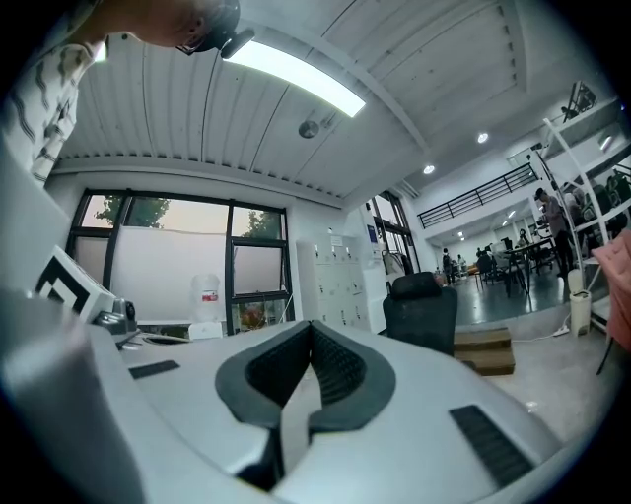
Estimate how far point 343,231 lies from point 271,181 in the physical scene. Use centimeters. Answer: About 162 cm, straight-line.
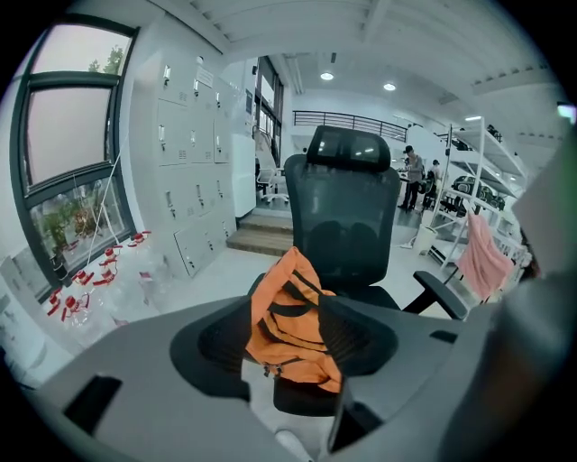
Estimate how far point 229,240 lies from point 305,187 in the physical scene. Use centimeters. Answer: About 127 cm, straight-line.
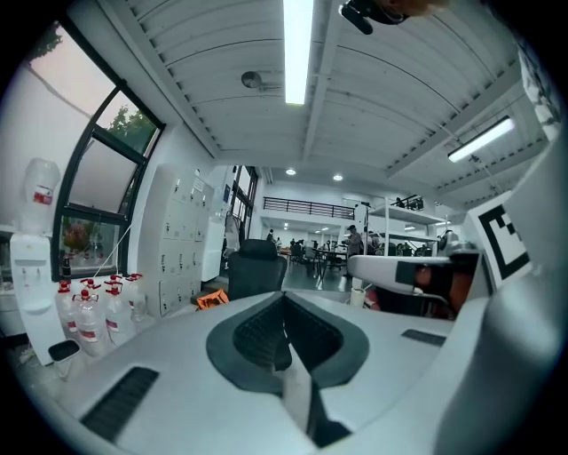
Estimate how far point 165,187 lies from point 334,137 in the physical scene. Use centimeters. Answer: About 249 cm, straight-line.
